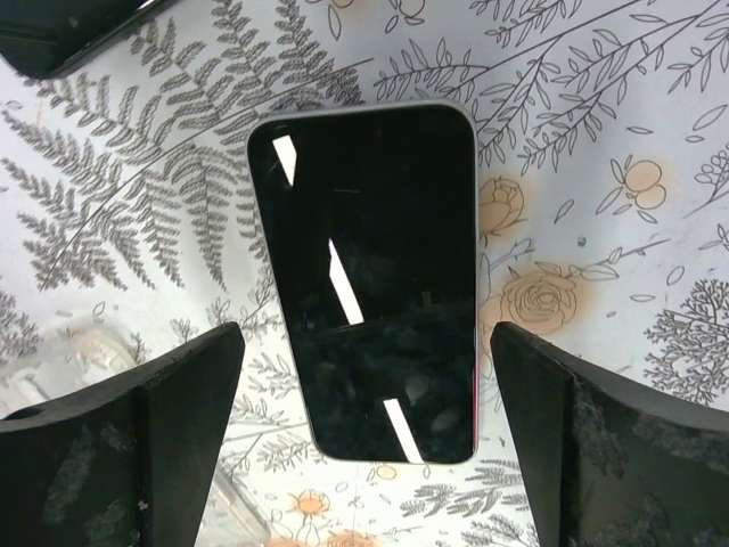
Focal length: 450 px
### Ignoring left-right and up-down, how far ahead of the fingers along the tool axis is the phone at (366,190)?
[1] 3.0cm [2] 8.0cm [3] 4.9cm [4] 13.0cm
1

### What's the sideways correction so the jaws line up with the phone at (366,190)?
right by 0.1cm

